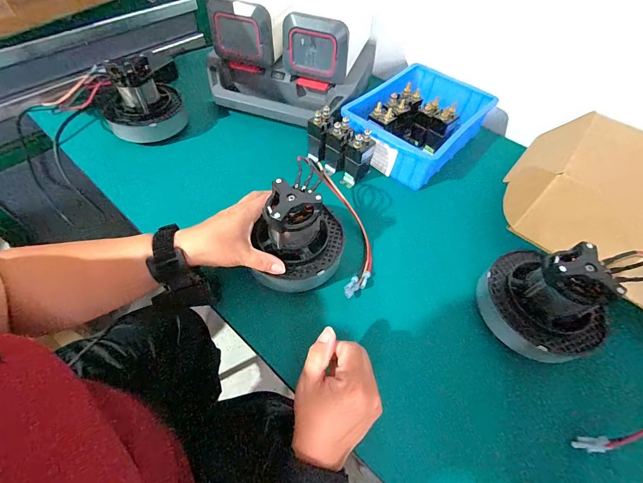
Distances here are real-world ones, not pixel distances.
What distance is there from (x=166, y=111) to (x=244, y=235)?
1.060 feet

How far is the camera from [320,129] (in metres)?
0.478

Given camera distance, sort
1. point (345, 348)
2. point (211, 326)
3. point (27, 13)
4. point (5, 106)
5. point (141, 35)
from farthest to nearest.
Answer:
point (211, 326), point (141, 35), point (5, 106), point (27, 13), point (345, 348)

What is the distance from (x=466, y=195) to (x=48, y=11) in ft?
2.340

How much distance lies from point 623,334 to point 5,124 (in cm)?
104.3

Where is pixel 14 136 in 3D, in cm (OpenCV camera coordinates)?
(-59.1, -20.3, 58.7)

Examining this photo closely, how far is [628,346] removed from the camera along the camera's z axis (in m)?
0.383

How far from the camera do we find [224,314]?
357 mm

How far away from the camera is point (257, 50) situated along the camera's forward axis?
52.0 centimetres

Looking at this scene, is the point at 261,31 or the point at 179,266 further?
the point at 261,31

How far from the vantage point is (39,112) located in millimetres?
558

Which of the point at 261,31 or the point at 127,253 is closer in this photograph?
the point at 127,253

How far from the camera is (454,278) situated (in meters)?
0.418

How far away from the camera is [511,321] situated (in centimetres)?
33.4

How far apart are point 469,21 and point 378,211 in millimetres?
652

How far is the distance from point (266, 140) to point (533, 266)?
19.26 inches

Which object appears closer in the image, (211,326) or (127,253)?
(127,253)

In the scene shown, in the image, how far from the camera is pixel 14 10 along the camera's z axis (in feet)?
1.412

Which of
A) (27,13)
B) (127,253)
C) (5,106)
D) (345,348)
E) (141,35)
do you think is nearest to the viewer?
(345,348)

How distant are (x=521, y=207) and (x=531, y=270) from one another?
3.62 inches

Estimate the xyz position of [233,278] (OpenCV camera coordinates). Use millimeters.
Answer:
(-103, 44, 358)

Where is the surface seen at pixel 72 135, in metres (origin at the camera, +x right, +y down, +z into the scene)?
(-0.434, -0.184, 0.531)

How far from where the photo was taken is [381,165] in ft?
1.685
